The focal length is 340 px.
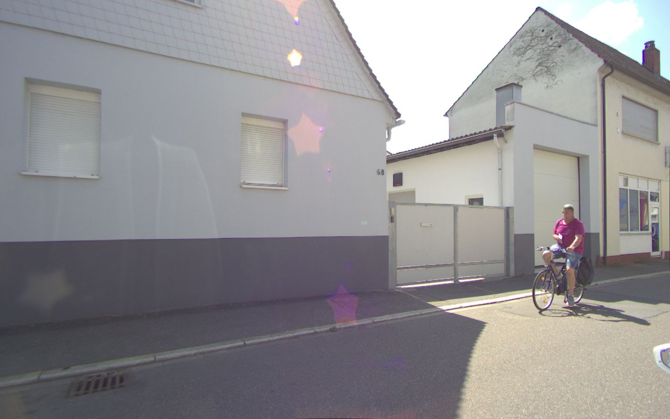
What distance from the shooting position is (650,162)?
14.9 m

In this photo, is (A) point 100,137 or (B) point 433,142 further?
(B) point 433,142

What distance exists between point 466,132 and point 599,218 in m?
6.44

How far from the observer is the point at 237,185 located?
6.03 metres

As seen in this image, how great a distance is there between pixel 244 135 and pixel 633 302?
26.1 ft

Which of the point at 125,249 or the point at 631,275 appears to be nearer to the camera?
the point at 125,249

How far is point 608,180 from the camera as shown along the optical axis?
42.1ft

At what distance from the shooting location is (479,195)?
35.2ft

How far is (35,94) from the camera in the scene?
4.93m

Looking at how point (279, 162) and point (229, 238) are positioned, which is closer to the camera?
point (229, 238)

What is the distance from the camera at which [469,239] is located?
8989 millimetres

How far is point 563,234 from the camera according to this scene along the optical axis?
21.8 feet

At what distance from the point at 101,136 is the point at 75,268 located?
188cm

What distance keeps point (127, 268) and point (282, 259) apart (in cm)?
247

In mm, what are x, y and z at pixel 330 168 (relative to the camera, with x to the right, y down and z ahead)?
(-137, -840, 6953)

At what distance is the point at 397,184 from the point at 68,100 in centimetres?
1091

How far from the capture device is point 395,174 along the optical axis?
45.3ft

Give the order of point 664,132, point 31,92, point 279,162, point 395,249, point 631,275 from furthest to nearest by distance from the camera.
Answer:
1. point 664,132
2. point 631,275
3. point 395,249
4. point 279,162
5. point 31,92

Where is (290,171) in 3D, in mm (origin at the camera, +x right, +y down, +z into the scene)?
(-895, -732, 6504)

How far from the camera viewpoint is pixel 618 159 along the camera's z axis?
43.8 ft

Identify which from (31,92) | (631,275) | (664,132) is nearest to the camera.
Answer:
(31,92)

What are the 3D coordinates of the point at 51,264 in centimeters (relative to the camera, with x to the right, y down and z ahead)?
(-400, 70, 480)

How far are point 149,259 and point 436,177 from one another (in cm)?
954
